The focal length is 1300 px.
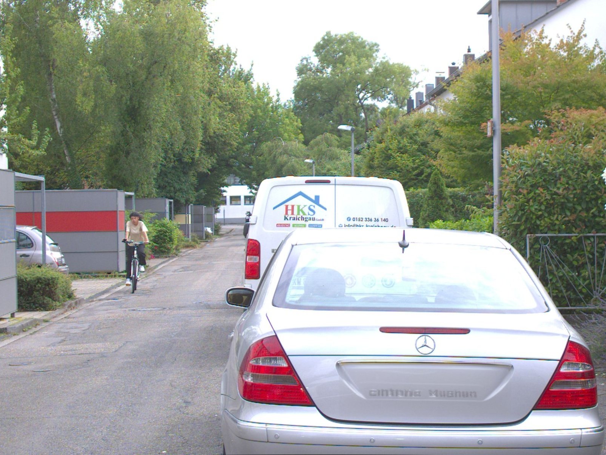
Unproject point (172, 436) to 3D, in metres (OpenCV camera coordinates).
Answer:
(-0.90, 1.43, 8.96)

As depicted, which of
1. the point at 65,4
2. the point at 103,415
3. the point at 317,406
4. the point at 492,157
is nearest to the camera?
the point at 317,406

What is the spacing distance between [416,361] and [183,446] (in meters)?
3.51

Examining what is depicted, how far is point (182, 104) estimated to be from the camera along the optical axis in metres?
49.1

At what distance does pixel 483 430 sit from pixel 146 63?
145ft

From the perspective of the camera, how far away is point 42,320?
62.7ft

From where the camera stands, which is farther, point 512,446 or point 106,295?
point 106,295

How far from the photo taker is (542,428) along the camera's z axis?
17.8 ft

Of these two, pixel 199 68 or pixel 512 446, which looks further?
pixel 199 68

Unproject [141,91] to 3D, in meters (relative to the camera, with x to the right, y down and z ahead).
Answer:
(-6.11, -5.09, 49.03)

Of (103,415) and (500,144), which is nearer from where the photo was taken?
(103,415)

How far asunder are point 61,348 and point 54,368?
1936 mm

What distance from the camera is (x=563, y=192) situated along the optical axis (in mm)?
15030

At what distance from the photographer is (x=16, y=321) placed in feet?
62.4

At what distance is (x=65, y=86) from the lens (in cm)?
5072

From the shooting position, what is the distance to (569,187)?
15.0 m

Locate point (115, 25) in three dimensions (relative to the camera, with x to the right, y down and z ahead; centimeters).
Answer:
(-672, -721, 4660)

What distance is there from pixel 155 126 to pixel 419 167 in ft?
63.0

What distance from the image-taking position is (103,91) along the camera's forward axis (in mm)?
47311

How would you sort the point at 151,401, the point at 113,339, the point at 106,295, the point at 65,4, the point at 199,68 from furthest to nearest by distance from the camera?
the point at 199,68, the point at 65,4, the point at 106,295, the point at 113,339, the point at 151,401

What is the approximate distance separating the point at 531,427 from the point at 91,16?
4677cm

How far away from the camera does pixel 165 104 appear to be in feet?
159

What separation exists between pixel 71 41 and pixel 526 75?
32175 mm
